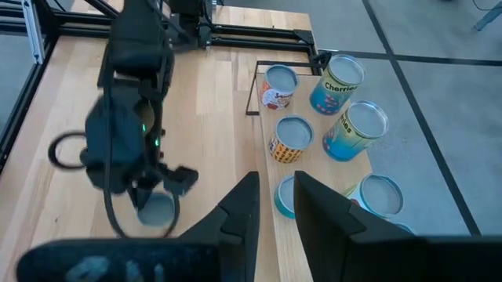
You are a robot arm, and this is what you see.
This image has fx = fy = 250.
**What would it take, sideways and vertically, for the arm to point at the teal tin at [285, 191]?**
Lining the jaws up with the teal tin at [285, 191] requires a translation of 1.7 inches right and 6.2 inches down.

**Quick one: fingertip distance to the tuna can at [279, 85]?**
Straight-line range from the fingertips to the tuna can at [279, 85]: 14.6 inches.

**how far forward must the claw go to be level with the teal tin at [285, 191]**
The teal tin at [285, 191] lies ahead of the gripper tips, along the gripper axis, by 9.5 inches.

